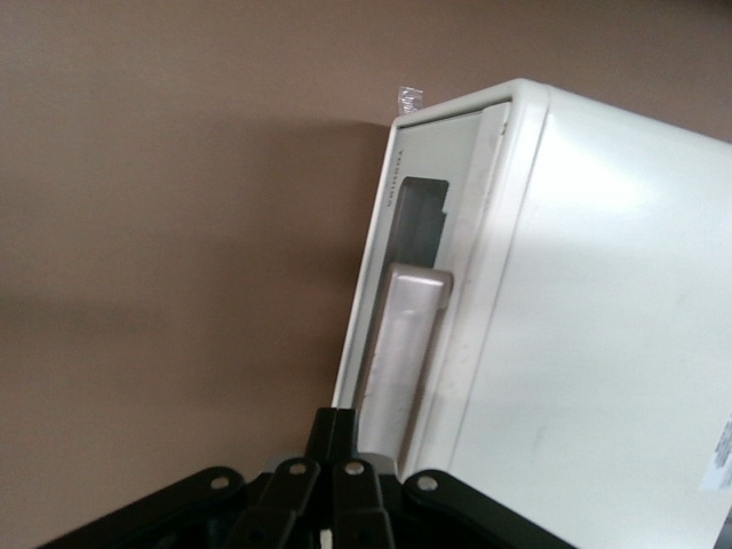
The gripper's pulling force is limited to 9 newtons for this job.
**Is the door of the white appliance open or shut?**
It looks shut.

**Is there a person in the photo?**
No, nobody is in view.

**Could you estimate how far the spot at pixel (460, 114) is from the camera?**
It's about 8.9in away.

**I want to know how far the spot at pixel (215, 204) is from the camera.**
Roughly 13.3in from the viewpoint.

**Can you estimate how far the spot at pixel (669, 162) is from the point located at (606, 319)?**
Best guess: 2.9in.

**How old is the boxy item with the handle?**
The photo can't tell me that.

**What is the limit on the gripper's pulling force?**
9 newtons.

